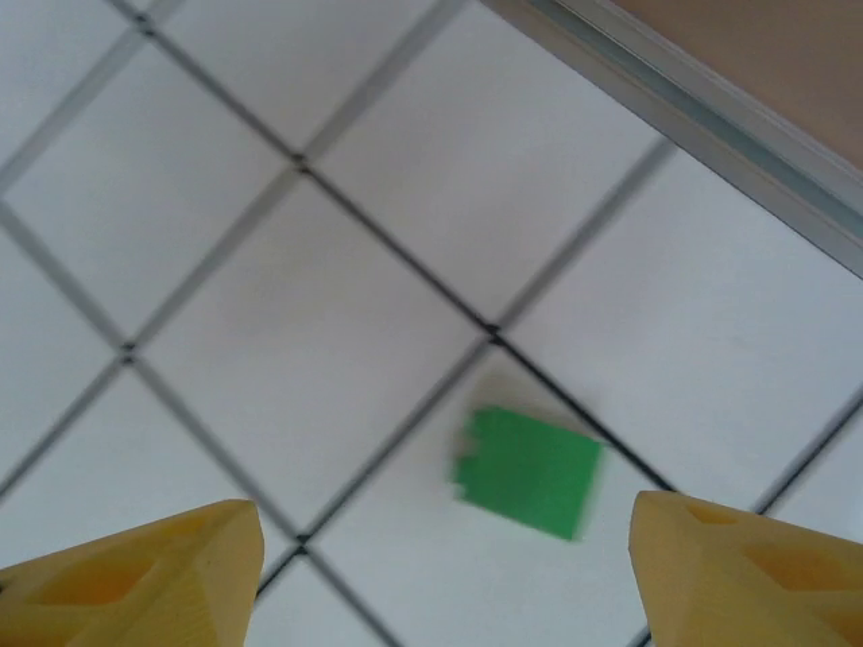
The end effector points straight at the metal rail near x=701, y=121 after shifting 9 cm to the right and 5 cm up.
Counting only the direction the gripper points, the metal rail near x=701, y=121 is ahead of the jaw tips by 13 cm.
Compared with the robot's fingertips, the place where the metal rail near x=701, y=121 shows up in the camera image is higher.
